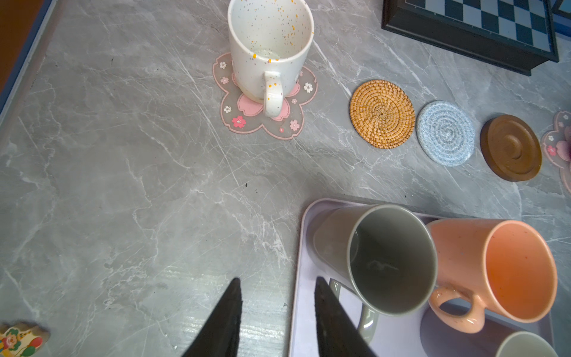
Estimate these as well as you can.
Prompt: For alignment with the flower coaster at (242, 115), how should the TCP move across and up or down in its own frame?
1) 47mm to the right and 31mm up 2) 47mm to the left and 31mm down 3) 47mm to the left and 31mm up 4) 47mm to the right and 31mm down
Response: 3)

Prompt: what sideways move puts the gripper in line with the tall grey mug at (373, 242)?
1) 117mm to the left 2) 117mm to the right
Response: 2)

Prompt: Sideways, where's the speckled white mug at (270, 26) compared to the fingertips, in millimeters?
Response: 6mm to the left

Prompt: How far forward along the approach axis does the flower coaster at (242, 115) sit relative to the gripper's fingertips?
1) 123mm 2) 228mm
Response: 2)

Prompt: Is the speckled white mug at (270, 26) beyond where the jaws end up after a 600mm advance along their pointing direction?
1) No 2) Yes
Response: 1)

